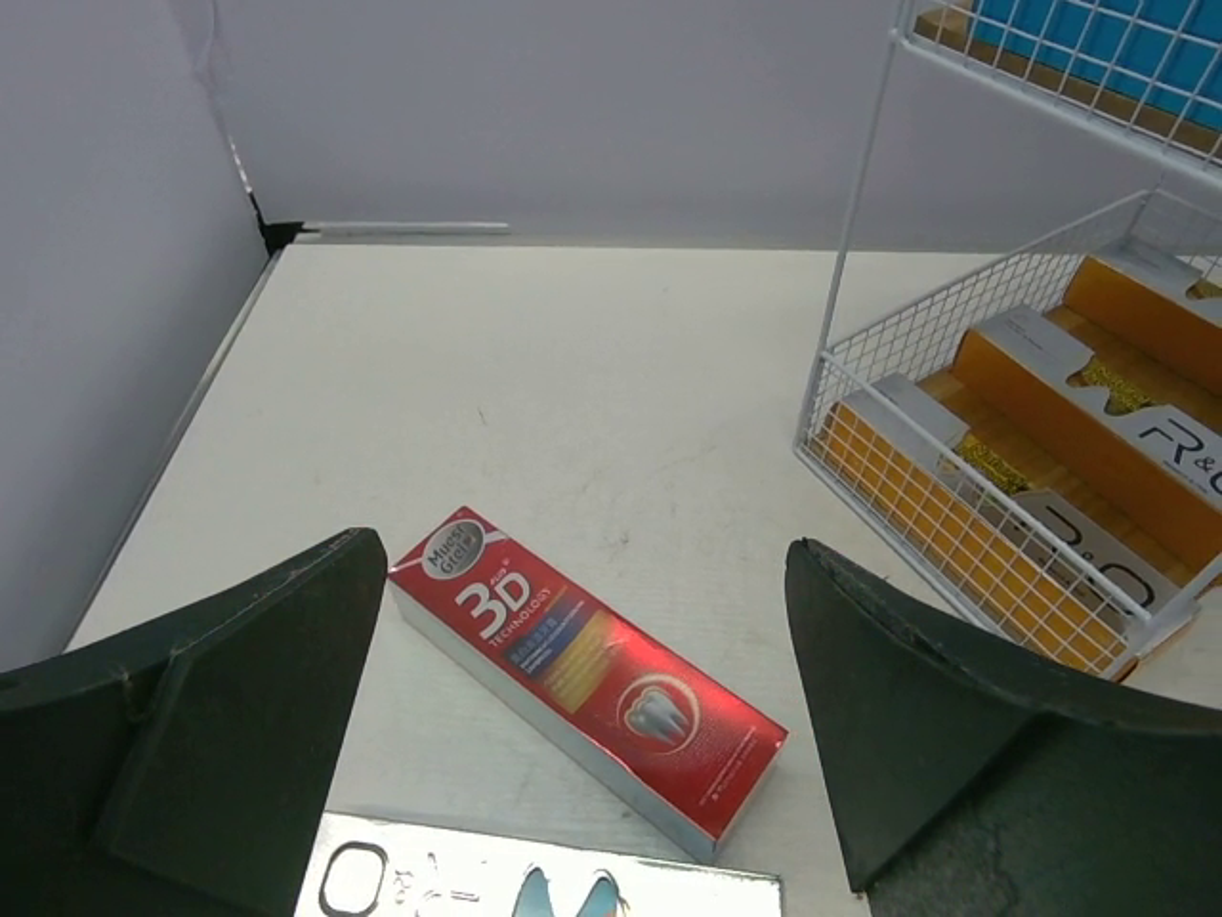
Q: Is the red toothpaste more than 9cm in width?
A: no
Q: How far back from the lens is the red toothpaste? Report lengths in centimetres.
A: about 30.7cm
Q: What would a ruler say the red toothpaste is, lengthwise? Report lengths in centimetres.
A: about 19.2cm
